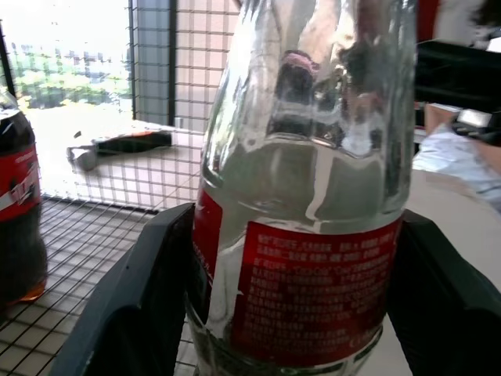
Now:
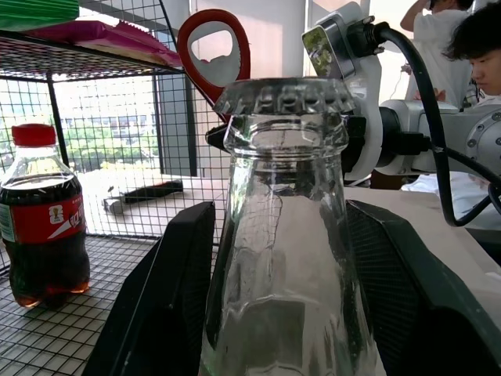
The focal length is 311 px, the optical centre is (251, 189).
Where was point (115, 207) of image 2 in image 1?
[85, 160]
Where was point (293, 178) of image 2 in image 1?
moved
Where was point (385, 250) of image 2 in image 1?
on the gripper
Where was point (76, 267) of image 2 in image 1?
[25, 264]
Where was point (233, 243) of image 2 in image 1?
moved
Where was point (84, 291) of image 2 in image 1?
[39, 297]
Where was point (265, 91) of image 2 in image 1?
moved
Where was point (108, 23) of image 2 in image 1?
out of view
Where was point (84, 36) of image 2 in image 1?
out of view
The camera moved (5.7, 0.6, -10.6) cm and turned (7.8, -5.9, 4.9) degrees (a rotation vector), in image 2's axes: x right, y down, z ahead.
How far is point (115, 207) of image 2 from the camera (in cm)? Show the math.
In image 1: (85, 160)
Lens distortion: small
Without the rotation = (85, 160) rotated by (-7.8, 5.9, -4.9) degrees = (124, 215)
Parallax in x = 124 - 115 = 9 px, too small to triangulate
Estimated depth ≈ 52.2 cm
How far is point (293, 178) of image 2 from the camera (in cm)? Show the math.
In image 1: it moved, so can't triangulate
Estimated depth ≈ 8.3 cm
